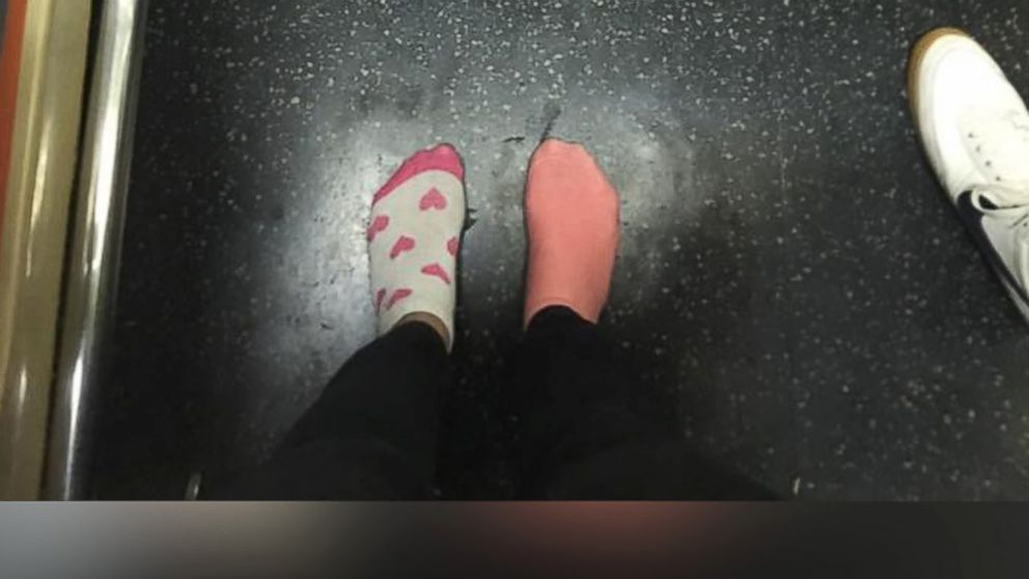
Along the camera's viewing axis, the solid pink sock at pixel column 568, row 230 is 5.1 ft out.
As far as I can tell, the surface at column 214, row 468 is 4.9 ft from the camera.
The depth of the surface at column 227, row 398 is 5.0 ft.
The depth of the surface at column 662, row 241 is 5.1 ft.
Taking depth into account, the solid pink sock at pixel column 568, row 230 and the surface at column 214, row 468 are 1.4 ft apart.
The range from the camera to the surface at column 290, row 80 is 5.1 ft.
The surface at column 227, row 398 lies at a distance from the surface at column 662, row 241 of about 1.5 ft.
